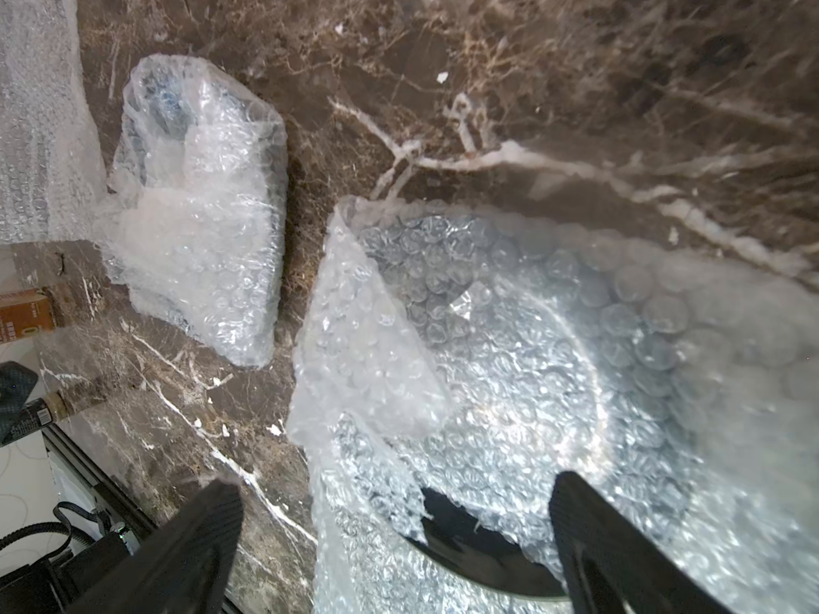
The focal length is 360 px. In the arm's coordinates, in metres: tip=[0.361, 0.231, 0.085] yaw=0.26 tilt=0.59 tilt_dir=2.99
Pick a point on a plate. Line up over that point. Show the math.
Plate: pixel (473, 549)
Going straight down, the gripper lands at: (471, 397)
Gap right in the picture ≈ 0.004 m
Gap up in the picture ≈ -0.068 m
Picture right, in the arm's axes = (cos(yaw), sin(yaw)) = (cos(0.26), sin(0.26)) = (0.966, 0.257)
Picture up, in the arm's axes = (-sin(yaw), cos(yaw)) = (-0.257, 0.966)
Move = gap right × picture right + gap up × picture up = 0.004 × (0.966, 0.257) + (-0.068) × (-0.257, 0.966) = (0.021, -0.065) m
Goal = tip + move = (0.361, 0.231) + (0.021, -0.065) = (0.382, 0.166) m
Distance to move = √(0.021² + (-0.065)²) = 0.068 m
Lined up before moving (within 0.02 m)? 0.068 ≥ 0.02, so no
